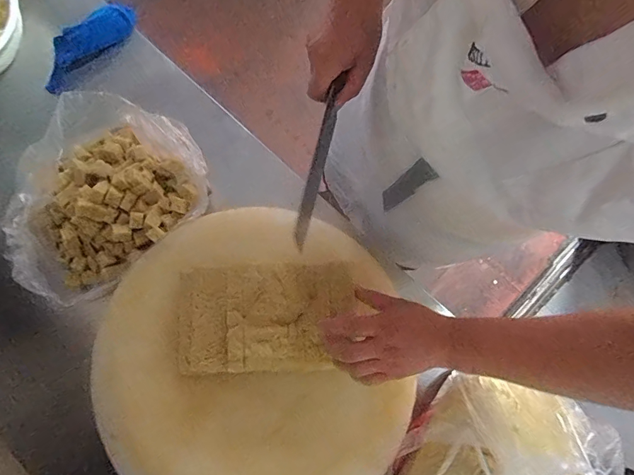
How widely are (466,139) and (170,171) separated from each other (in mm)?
478

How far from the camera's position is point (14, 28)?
656 mm

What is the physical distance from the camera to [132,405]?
530 millimetres

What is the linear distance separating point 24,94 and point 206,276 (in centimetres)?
67.2

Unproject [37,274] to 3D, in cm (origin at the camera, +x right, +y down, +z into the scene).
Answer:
(-39.6, 5.3, 52.6)

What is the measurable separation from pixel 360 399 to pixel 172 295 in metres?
0.322

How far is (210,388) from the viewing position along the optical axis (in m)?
0.552

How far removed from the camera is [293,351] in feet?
1.669

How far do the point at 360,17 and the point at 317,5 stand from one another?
4.894 ft

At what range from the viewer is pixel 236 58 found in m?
1.673

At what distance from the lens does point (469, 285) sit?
1.465m

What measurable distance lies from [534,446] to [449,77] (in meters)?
0.483

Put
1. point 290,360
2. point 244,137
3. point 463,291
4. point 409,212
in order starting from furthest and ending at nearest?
point 463,291, point 244,137, point 409,212, point 290,360

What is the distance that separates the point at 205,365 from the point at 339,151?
43.5 centimetres

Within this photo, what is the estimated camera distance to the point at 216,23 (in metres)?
1.701

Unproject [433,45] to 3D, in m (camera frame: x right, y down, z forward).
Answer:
(0.091, -0.151, 0.312)

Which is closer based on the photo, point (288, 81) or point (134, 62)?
point (134, 62)

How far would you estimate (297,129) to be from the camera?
1.592 m

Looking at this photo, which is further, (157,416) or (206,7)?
(206,7)

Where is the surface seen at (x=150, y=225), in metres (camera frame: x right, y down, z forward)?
(-0.265, -0.018, 0.599)

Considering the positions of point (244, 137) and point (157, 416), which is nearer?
point (157, 416)

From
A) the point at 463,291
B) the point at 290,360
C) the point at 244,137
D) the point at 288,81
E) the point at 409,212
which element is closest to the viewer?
the point at 290,360

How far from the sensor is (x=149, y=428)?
1.710ft
